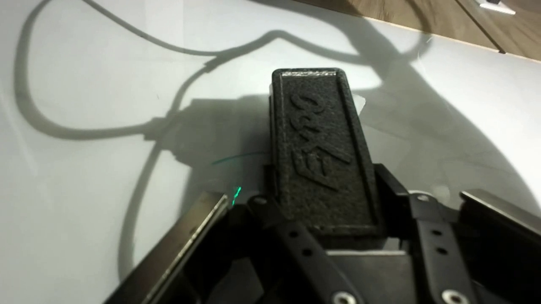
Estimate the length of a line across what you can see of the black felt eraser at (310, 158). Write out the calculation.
Physical size ≈ 4.9 cm
Endpoints: (274, 165), (367, 148)
Size in pixels = √((367 − 274)² + (165 − 148)²) = 95 px
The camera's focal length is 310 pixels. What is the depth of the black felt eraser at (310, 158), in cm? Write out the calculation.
Depth = focal length × physical size ÷ size in pixels = 310 × 4.9 ÷ 95 = 16.0 cm
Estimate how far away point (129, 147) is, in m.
0.194
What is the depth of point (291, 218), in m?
0.134
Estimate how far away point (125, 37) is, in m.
0.297
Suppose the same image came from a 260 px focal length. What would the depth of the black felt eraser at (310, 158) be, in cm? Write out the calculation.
Depth = focal length × physical size ÷ size in pixels = 260 × 4.9 ÷ 95 = 13.4 cm
